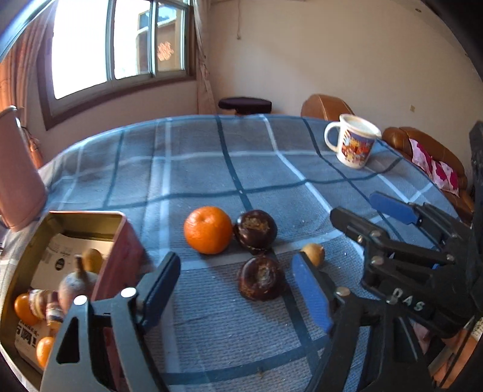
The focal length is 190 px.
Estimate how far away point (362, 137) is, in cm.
28.1
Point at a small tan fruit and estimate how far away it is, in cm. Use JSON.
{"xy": [313, 253], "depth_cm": 15.4}
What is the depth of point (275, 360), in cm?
10.0
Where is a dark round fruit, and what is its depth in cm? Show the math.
Location: (255, 231)
Endpoints: (237, 220), (275, 240)
Apparent span = sqrt((275 - 237)^2 + (240 - 220)^2) = 43 px
True span ≈ 4.1 cm
Distance from the camera = focal length * true span / apparent span = 190 * 4.1 / 43 = 18.1 cm
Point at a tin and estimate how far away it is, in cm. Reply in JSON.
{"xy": [119, 241], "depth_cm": 13.0}
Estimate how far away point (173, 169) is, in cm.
27.7
